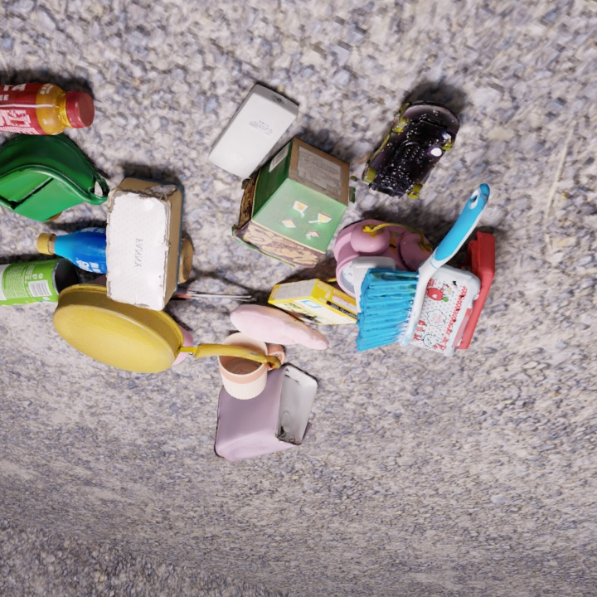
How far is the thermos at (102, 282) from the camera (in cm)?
123.6
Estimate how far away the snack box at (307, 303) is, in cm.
110.8
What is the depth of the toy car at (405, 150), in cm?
84.1
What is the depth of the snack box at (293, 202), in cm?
89.8
